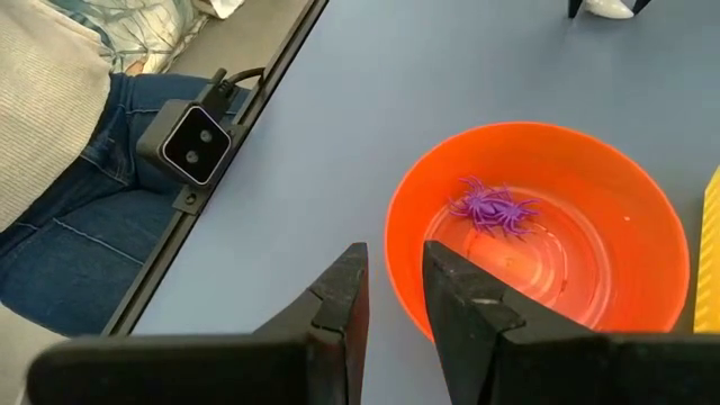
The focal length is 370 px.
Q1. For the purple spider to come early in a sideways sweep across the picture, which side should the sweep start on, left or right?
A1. right

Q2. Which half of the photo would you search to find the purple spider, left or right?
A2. right

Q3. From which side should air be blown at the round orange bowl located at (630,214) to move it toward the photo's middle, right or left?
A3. right

